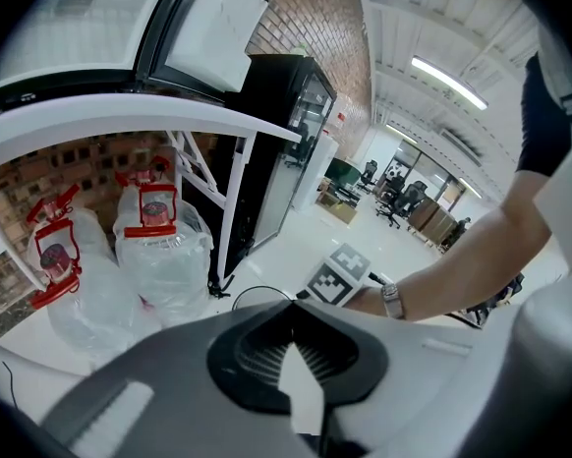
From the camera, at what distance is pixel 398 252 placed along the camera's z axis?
1.97 m

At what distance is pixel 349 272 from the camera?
0.569 feet

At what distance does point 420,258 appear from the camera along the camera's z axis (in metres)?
2.18

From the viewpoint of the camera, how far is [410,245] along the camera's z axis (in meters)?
2.50

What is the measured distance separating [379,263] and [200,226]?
1785 mm

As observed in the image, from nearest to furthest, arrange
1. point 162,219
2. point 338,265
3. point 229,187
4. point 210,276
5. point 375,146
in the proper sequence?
point 338,265, point 162,219, point 229,187, point 210,276, point 375,146

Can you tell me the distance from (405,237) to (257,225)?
344.0 cm

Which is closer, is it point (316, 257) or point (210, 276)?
point (210, 276)

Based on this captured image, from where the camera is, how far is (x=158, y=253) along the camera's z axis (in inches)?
9.95

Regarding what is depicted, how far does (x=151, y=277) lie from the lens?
0.825ft

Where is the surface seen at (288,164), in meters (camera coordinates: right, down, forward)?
(0.012, -0.311, 0.680)

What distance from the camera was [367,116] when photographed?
308.4 centimetres

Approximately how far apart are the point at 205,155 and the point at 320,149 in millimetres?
1040

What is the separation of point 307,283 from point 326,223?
157.1 centimetres

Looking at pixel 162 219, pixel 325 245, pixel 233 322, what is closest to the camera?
pixel 233 322

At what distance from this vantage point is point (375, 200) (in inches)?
160.91

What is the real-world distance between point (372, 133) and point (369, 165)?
3.929ft

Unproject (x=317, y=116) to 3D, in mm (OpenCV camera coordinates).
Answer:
(158, -559, 623)

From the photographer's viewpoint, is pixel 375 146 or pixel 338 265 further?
pixel 375 146

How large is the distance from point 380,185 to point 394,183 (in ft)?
2.61

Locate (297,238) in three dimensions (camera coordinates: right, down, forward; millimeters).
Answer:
(98, 81, 1268)

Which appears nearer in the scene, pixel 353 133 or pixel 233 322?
pixel 233 322

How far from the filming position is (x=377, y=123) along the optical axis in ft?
12.49
